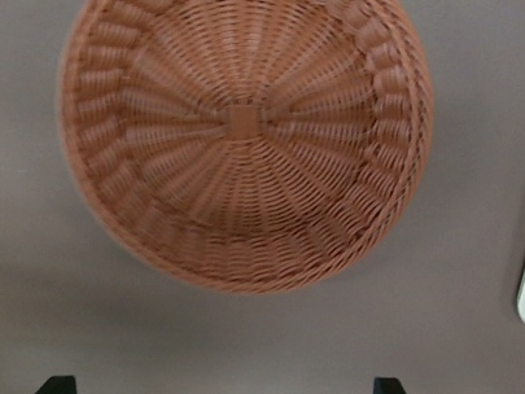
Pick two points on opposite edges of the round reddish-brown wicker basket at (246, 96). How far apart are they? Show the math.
Physical size: about 28.5 cm
Edges: (62, 106), (432, 106)
Size in pixels = 432 - 62 = 370 px
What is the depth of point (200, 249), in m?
0.47
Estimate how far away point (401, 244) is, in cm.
48.8
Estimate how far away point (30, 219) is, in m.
0.49
